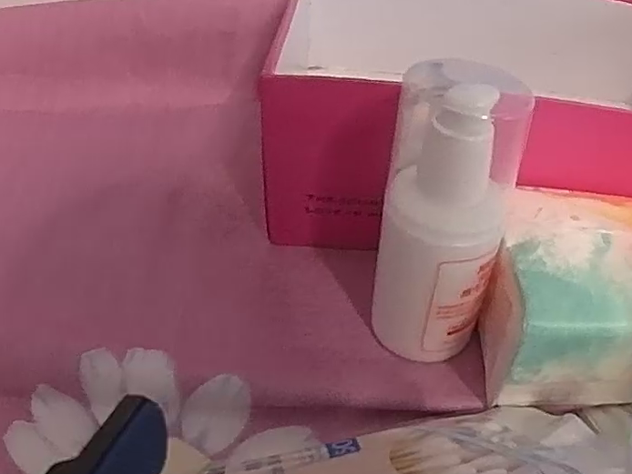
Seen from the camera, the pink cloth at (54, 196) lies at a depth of 0.277 meters.
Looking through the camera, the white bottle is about 0.184 meters away.
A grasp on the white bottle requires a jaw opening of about 0.041 meters.
